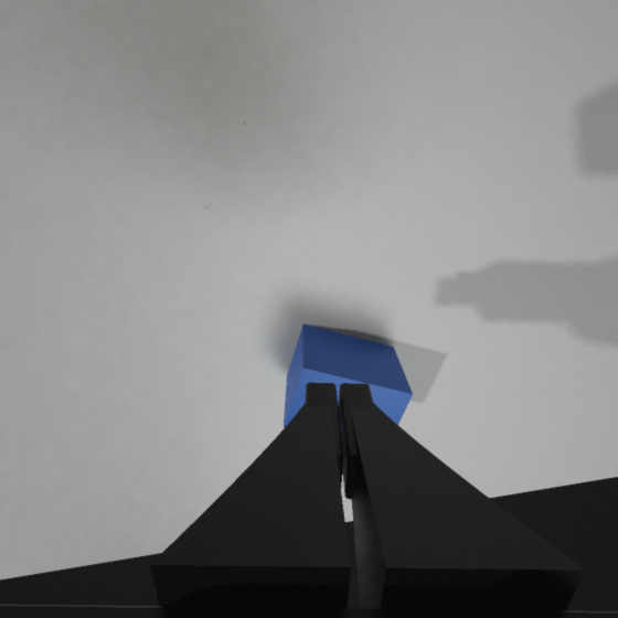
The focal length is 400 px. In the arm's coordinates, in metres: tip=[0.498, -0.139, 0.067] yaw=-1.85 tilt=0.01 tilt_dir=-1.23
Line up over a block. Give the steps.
Block: at (345, 365)
Spot straight below the gripper: (320, 268)
Offset right in the image: about 0.015 m
Offset up in the image: about -0.044 m
Image right, in the arm's axes = (cos(yaw), sin(yaw)) = (cos(-1.85), sin(-1.85)) = (-0.276, -0.961)
Image up, in the arm's axes = (-sin(yaw), cos(yaw)) = (0.961, -0.276)
Move = offset right * image right + offset up * image up = 0.015 * (-0.276, -0.961) + (-0.044) * (0.961, -0.276) = (-0.046, -0.002) m
Target = tip + move = (0.498, -0.139) + (-0.046, -0.002) = (0.452, -0.141) m
Distance to move = sqrt((-0.046)^2 + (-0.002)^2) = 0.046 m
Lined up to begin with (within 0.02 m)? 0.046 >= 0.02, so no
